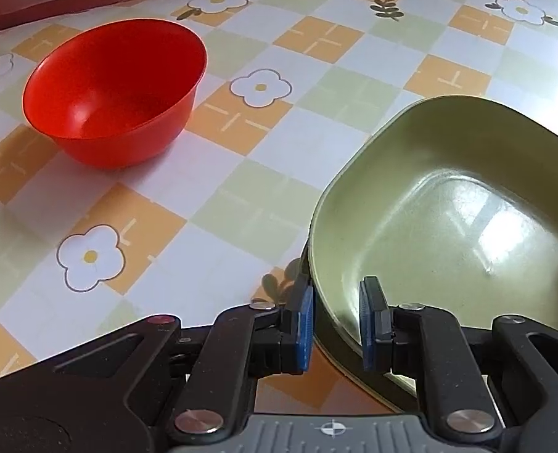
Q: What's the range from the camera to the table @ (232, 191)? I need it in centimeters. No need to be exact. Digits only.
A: 26
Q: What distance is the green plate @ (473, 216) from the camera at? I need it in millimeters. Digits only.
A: 194
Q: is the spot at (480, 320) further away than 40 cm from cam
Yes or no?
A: No
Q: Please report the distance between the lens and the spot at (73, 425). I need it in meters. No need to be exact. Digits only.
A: 0.06
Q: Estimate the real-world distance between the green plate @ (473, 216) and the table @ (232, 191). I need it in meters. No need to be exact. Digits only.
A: 0.13
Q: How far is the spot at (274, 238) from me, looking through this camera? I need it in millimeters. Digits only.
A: 247
